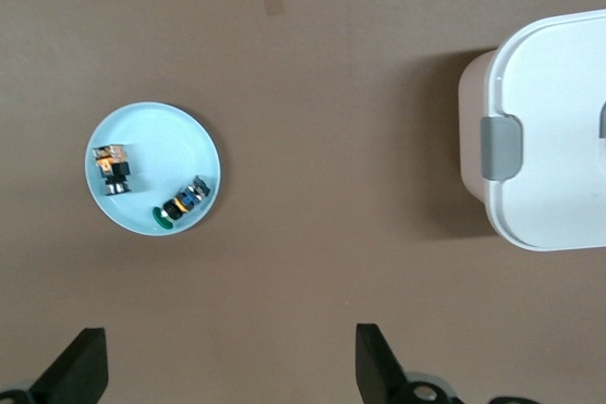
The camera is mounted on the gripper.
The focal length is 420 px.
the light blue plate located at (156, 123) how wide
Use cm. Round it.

19 cm.

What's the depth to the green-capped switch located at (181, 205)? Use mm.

555 mm.

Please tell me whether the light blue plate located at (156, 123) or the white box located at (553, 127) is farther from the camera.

The light blue plate.

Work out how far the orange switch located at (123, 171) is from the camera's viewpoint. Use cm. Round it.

57 cm.

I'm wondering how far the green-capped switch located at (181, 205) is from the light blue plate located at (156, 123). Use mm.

117 mm.

